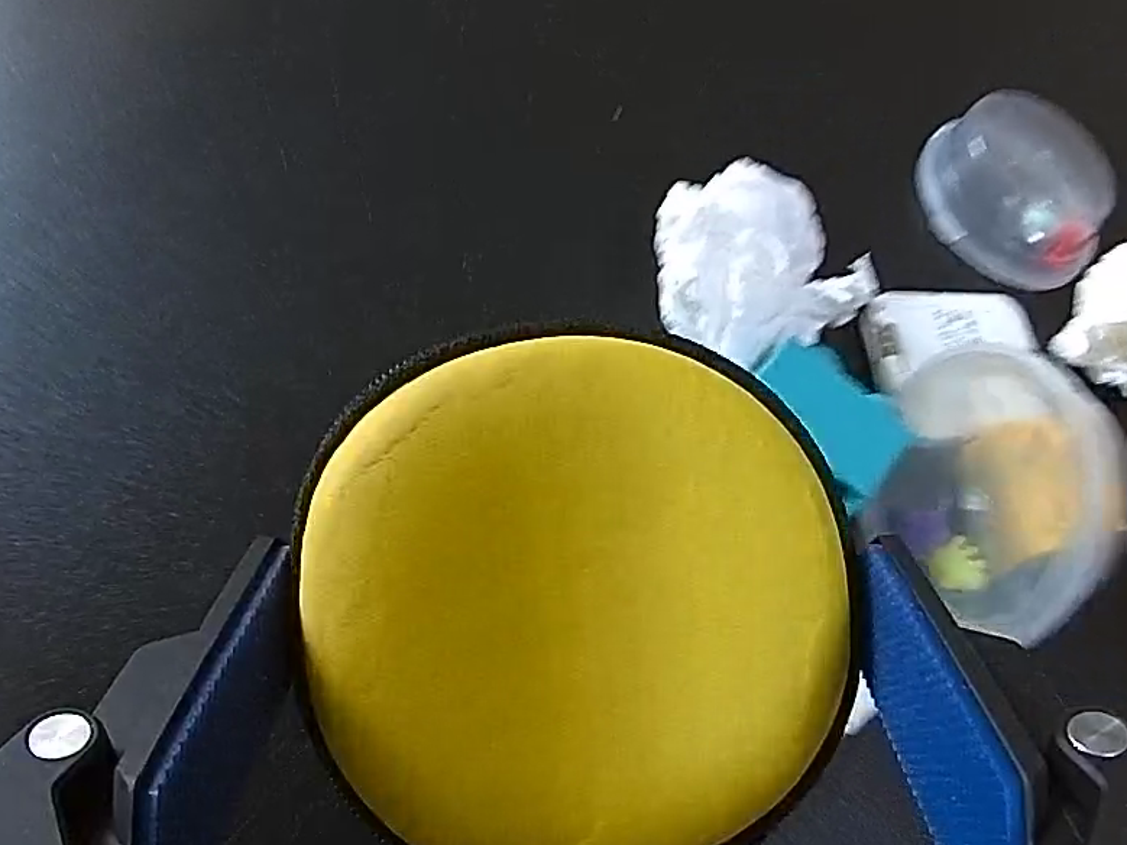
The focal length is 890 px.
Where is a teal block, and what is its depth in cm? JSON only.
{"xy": [839, 413], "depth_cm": 16.1}
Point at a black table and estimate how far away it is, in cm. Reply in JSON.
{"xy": [138, 220], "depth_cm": 19.8}
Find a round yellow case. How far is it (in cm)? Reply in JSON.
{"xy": [572, 611], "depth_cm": 9.9}
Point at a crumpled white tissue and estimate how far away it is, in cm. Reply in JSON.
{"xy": [742, 246], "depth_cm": 17.2}
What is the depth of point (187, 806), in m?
0.070
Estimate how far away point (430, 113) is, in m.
0.228
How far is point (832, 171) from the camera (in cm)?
24.0
